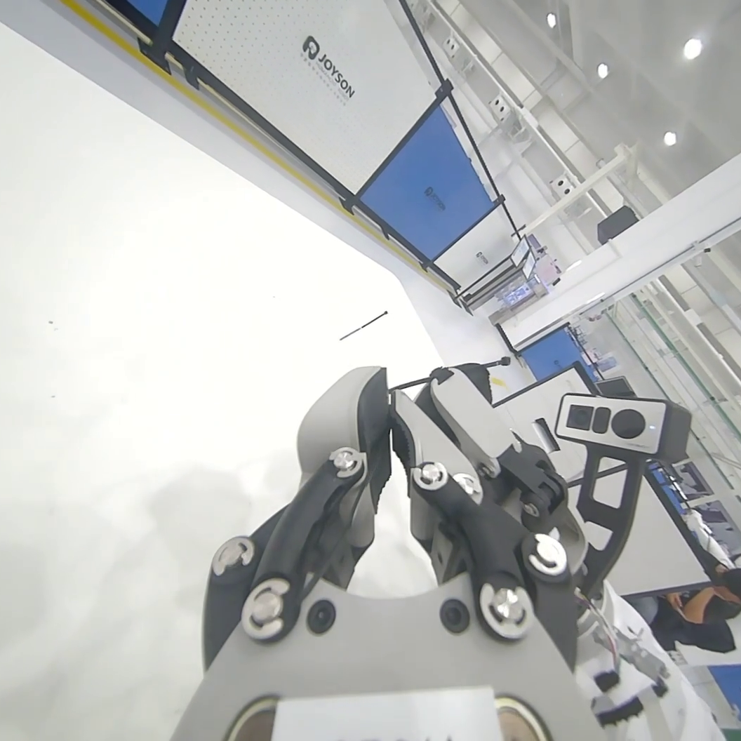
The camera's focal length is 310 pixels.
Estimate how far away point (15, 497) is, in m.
0.141
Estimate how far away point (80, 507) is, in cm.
15.6
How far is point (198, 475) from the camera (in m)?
0.205
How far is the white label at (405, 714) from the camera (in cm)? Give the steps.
Real size ≈ 3.4 cm
Edges: (276, 714), (496, 714)
Apparent size = 496 − 276 = 220 px
Depth = focal length × real size / apparent size = 310 × 3.4 / 220 = 4.8 cm
